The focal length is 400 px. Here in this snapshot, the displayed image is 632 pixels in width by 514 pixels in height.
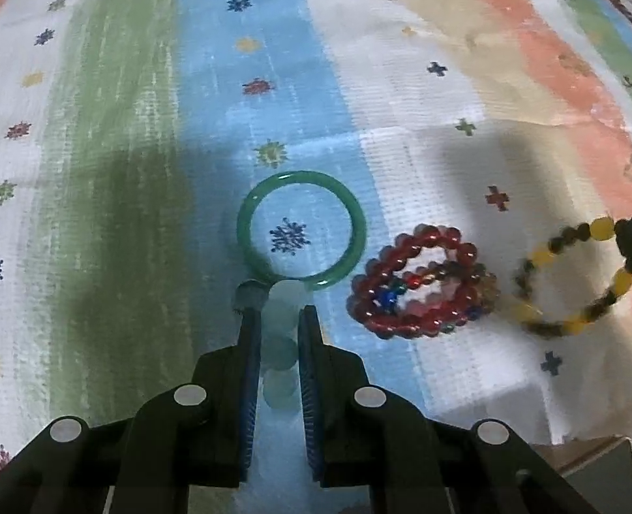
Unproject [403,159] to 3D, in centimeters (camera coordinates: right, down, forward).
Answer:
(5.8, -6.3, 25.4)

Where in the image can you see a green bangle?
(360,230)

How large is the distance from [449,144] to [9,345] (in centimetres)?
31.1

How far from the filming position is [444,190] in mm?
249

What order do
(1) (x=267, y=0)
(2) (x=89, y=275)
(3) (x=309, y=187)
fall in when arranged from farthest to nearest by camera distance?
(1) (x=267, y=0), (3) (x=309, y=187), (2) (x=89, y=275)

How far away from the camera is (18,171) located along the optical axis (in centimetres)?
21.7

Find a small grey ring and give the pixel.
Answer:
(249, 296)

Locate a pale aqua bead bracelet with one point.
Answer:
[282, 348]

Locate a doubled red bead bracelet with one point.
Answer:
[376, 309]

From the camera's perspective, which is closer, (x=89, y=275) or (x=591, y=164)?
(x=89, y=275)

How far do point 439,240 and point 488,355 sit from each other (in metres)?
0.07

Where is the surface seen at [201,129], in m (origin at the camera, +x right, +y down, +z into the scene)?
(-0.076, -0.084, 0.249)

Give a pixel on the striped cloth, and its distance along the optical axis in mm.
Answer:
(115, 106), 248 mm

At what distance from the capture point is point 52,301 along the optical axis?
7.53 inches

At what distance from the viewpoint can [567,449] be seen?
0.20m

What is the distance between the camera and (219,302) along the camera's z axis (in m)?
0.21

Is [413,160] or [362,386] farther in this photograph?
[413,160]

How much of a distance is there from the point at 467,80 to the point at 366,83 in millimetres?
91

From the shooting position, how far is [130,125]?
0.24m

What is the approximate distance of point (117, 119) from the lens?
0.24 meters

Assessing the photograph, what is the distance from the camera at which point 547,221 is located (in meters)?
0.25

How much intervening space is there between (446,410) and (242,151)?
0.651 feet
